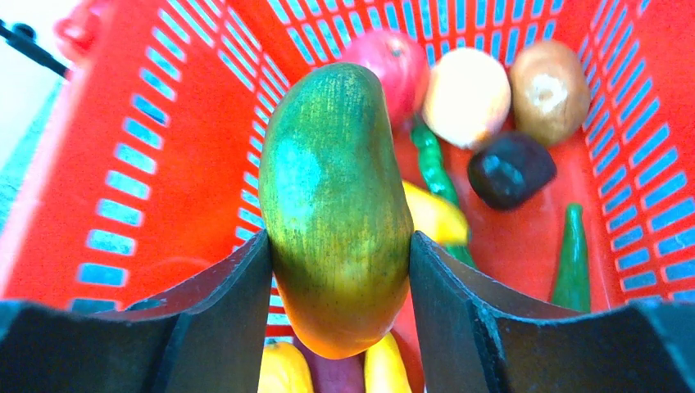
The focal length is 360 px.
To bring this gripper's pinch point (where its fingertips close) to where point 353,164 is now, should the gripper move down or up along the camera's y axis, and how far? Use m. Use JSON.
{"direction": "up", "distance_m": 0.028}

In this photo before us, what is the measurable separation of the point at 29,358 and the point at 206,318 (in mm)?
37

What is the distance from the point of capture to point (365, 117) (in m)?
0.12

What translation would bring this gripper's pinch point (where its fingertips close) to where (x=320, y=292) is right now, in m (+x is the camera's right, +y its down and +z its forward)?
(-0.007, 0.017, -0.025)

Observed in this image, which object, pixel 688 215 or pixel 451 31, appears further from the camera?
pixel 451 31

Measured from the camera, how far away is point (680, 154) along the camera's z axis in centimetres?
18.6

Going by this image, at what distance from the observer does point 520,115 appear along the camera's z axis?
29.2cm

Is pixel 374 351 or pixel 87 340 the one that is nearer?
pixel 87 340

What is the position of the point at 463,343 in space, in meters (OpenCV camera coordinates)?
(0.026, 0.032, 0.078)

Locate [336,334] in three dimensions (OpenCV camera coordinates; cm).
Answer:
(-0.4, 5.2, 13.5)

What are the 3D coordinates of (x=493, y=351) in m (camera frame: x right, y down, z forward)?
(0.026, 0.027, 0.063)

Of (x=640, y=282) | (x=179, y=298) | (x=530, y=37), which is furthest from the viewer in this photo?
(x=530, y=37)

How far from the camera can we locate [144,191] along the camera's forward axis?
190 millimetres

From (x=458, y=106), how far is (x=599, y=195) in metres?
0.13

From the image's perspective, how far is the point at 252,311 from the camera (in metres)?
0.11

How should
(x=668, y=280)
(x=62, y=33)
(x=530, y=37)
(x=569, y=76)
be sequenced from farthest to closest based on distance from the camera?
(x=530, y=37) → (x=569, y=76) → (x=668, y=280) → (x=62, y=33)

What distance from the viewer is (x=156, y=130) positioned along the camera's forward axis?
20.1 centimetres

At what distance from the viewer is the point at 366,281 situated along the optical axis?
0.402 ft

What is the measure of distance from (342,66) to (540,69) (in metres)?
0.22

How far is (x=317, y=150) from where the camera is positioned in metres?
0.12

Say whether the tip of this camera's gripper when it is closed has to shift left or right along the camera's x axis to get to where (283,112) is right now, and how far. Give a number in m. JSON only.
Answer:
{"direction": "left", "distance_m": 0.021}

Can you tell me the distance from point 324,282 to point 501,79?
24.6cm

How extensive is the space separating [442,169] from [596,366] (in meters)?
0.28

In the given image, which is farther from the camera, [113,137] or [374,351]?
[374,351]

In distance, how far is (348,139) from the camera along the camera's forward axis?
12.0cm

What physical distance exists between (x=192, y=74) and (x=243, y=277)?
184 millimetres

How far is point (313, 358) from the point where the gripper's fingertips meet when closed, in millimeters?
151
